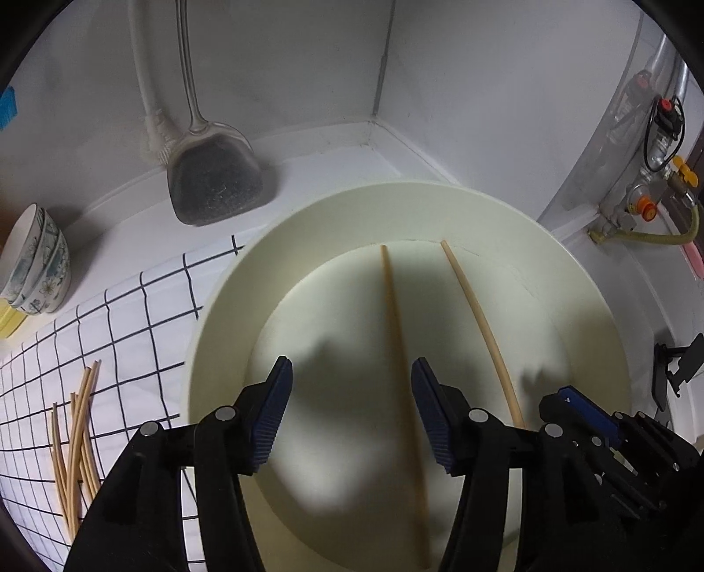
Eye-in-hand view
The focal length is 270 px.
lens-to-point at (528, 246) distance: 192 millimeters
lens-to-point at (263, 338) distance: 170 millimeters
lens-to-point at (577, 268) distance: 165 millimeters
lens-to-point at (556, 212) distance: 194 millimeters
lens-to-point at (544, 340) distance: 190 millimeters
